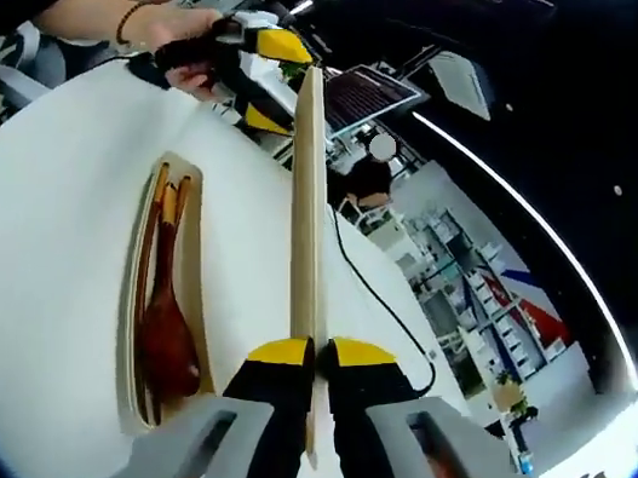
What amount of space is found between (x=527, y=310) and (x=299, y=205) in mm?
5080

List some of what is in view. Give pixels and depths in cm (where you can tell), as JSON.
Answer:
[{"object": "white table", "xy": [35, 283]}, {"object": "shallow wooden cutlery case", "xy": [193, 283], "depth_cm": 16.8}, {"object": "long pale wooden lid", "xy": [308, 235], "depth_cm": 12.2}, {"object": "dark wooden spoon", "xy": [165, 321], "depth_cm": 12.6}]

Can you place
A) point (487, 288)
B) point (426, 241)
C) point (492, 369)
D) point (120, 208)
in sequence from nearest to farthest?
point (120, 208)
point (492, 369)
point (487, 288)
point (426, 241)

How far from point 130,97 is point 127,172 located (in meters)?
0.145

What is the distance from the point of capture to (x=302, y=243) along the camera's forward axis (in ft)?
0.404

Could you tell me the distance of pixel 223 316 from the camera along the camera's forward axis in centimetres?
19.4

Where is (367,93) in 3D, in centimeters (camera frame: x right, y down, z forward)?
(12.2, -36.4, 55.9)

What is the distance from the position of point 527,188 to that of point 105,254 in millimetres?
4494

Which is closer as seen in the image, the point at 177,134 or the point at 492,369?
the point at 177,134

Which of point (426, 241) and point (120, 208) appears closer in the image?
point (120, 208)

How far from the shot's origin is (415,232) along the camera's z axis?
5.290 m

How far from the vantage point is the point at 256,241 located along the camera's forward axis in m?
0.305

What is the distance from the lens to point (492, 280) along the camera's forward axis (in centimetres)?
402.3

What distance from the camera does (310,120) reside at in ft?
0.429

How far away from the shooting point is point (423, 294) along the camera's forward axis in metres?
4.335

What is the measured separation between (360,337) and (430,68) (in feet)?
12.905

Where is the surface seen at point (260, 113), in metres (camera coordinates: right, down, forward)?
(-0.048, -0.102, 0.187)

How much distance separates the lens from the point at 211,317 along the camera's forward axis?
18.2cm
